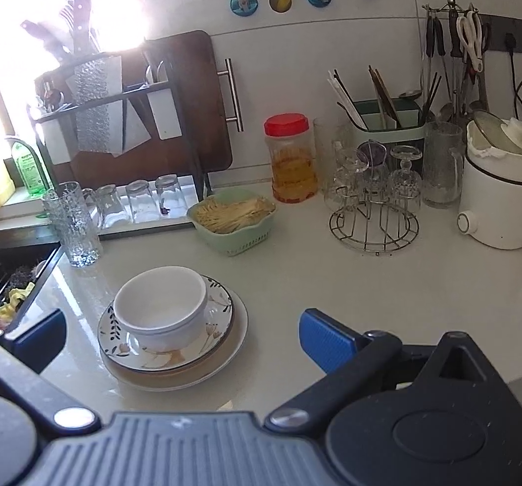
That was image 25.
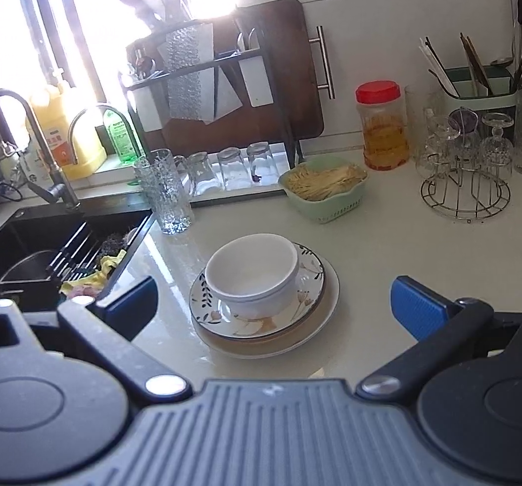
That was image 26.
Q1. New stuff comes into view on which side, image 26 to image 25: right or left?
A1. right

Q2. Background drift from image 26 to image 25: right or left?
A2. left

